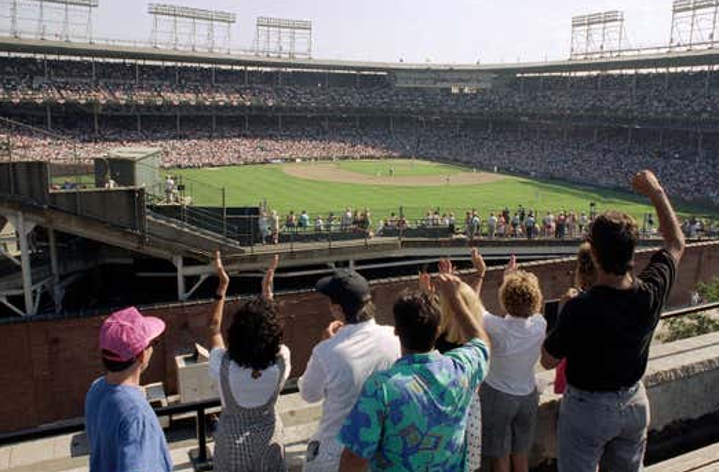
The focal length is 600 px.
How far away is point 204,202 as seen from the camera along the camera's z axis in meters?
18.1

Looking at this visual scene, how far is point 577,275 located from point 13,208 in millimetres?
14649

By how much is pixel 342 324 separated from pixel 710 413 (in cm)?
379

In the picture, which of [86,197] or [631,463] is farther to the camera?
[86,197]

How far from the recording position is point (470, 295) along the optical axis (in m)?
3.64

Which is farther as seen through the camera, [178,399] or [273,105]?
[273,105]

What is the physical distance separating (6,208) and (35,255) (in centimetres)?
347

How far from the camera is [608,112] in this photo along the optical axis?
58.1 meters

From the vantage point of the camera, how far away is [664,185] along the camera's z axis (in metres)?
43.7

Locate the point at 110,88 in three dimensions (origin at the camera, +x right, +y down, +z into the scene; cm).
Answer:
(-2562, -1520, 6168)

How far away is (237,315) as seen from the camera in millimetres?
3462

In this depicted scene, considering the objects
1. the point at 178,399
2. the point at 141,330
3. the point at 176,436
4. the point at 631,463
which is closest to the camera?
the point at 141,330

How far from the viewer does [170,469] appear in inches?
120

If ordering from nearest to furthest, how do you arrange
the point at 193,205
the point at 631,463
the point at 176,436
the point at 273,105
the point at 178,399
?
the point at 631,463, the point at 176,436, the point at 178,399, the point at 193,205, the point at 273,105

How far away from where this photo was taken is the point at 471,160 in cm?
6182

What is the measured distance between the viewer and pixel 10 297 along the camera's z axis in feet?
57.1

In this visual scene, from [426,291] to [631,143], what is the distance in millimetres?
59522

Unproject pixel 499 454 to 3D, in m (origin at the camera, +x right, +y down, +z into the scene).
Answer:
(0.94, 1.47, 4.10)

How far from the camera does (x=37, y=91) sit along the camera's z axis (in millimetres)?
56680

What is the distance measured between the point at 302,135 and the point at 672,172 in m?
38.4

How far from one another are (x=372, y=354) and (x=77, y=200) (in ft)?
46.7

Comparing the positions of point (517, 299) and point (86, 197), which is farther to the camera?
point (86, 197)

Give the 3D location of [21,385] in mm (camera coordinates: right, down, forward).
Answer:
(-7960, 3530, 14250)
